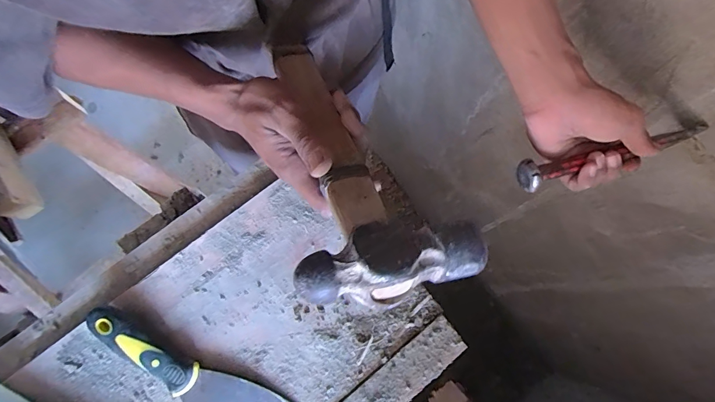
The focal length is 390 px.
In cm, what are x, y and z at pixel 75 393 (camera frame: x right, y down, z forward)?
(-25.1, 17.1, 34.6)

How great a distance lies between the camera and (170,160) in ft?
4.630

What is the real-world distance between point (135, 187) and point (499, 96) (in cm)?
85.8

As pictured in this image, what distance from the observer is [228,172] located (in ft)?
4.809

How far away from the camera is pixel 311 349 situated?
0.364m

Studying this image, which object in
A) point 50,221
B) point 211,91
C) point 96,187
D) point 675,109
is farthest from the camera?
point 96,187

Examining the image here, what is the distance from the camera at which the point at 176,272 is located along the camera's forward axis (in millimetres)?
373

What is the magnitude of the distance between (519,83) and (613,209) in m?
0.345

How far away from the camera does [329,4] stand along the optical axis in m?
0.419

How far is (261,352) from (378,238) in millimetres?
216

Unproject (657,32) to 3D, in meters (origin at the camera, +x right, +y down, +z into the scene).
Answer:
(0.288, -0.161, 0.373)

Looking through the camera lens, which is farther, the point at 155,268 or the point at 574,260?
the point at 574,260

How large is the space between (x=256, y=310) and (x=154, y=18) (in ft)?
0.846

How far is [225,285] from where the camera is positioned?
1.224ft

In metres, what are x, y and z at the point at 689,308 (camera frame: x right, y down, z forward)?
(0.485, 0.157, 0.567)

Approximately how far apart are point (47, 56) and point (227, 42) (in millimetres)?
153

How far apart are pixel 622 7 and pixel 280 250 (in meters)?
0.415

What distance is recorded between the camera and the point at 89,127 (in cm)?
76.4

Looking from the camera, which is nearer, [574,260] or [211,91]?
[211,91]

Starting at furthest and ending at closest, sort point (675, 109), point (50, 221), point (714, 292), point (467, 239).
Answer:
1. point (50, 221)
2. point (714, 292)
3. point (675, 109)
4. point (467, 239)

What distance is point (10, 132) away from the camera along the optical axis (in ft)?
2.065

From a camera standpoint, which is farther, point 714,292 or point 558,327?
point 558,327

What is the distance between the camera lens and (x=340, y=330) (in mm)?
368
